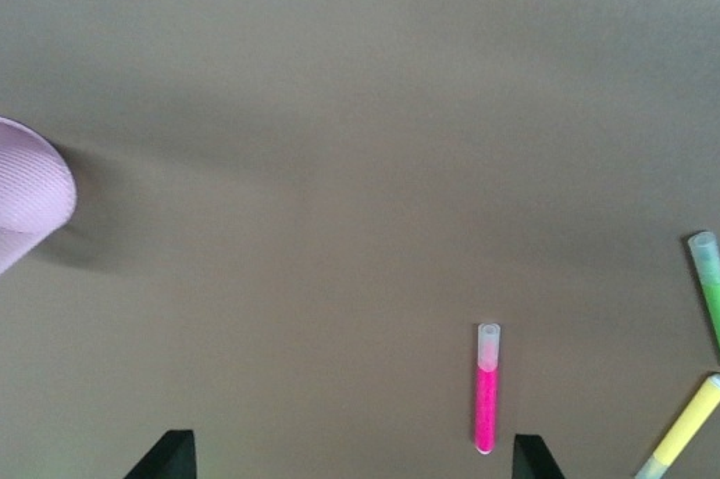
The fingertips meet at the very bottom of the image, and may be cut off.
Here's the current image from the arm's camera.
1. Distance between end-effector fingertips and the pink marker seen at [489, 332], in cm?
approximately 24.5 centimetres
